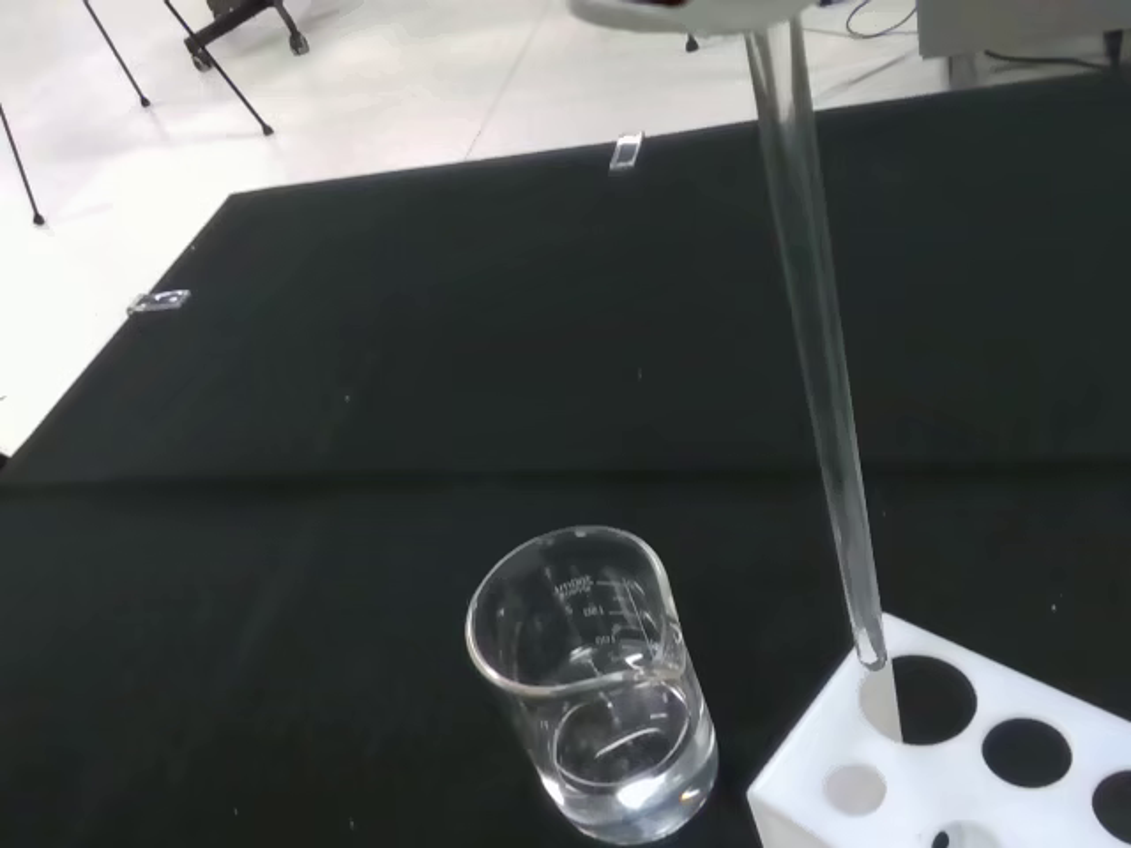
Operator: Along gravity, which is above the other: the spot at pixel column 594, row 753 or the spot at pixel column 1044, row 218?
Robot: The spot at pixel column 594, row 753.
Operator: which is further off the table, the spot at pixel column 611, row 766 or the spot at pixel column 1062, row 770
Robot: The spot at pixel column 1062, row 770.
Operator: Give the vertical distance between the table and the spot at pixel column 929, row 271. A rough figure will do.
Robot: Approximately 0cm.
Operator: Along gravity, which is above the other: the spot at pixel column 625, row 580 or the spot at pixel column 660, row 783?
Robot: The spot at pixel column 625, row 580.
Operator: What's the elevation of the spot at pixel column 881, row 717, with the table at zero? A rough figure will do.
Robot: Approximately 9cm.
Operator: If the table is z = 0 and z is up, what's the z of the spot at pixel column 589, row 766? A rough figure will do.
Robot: Approximately 4cm.
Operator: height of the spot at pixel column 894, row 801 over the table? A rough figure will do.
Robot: Approximately 9cm.
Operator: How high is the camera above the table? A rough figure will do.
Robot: Approximately 36cm.
